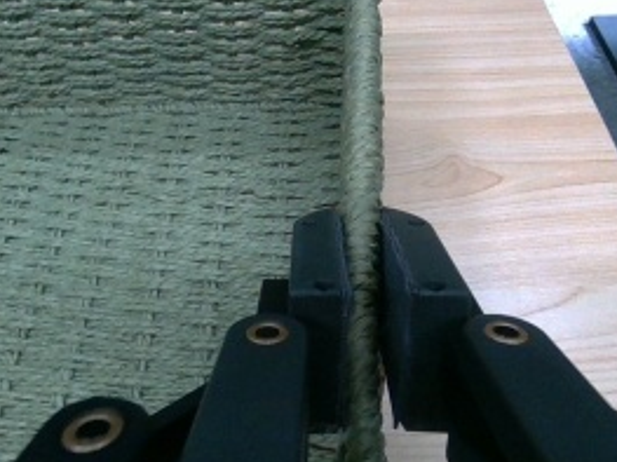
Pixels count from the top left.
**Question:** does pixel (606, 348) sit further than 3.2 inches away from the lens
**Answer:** Yes.

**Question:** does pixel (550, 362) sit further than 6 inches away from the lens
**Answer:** No.

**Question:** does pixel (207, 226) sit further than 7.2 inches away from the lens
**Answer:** Yes.

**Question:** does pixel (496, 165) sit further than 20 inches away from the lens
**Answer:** No.

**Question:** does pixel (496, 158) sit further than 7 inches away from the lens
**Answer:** Yes.

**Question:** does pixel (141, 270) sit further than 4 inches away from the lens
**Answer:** Yes.

